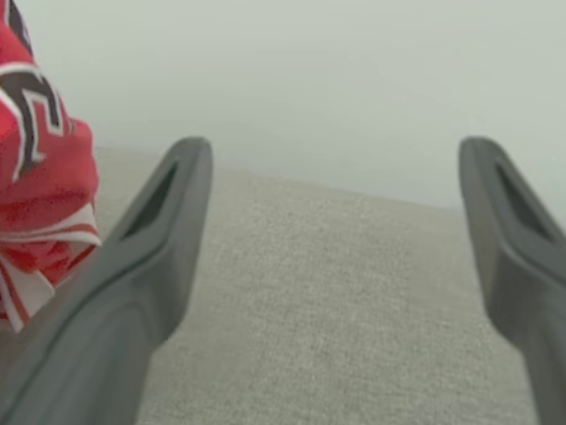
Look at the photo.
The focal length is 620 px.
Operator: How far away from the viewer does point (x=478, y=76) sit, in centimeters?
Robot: 56.0 centimeters.
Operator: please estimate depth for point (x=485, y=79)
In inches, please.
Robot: 22.0 inches.
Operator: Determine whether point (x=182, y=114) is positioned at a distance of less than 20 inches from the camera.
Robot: Nope.
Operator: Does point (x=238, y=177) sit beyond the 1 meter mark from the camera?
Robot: Nope.
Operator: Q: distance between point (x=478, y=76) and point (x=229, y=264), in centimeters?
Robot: 33.2 centimeters.
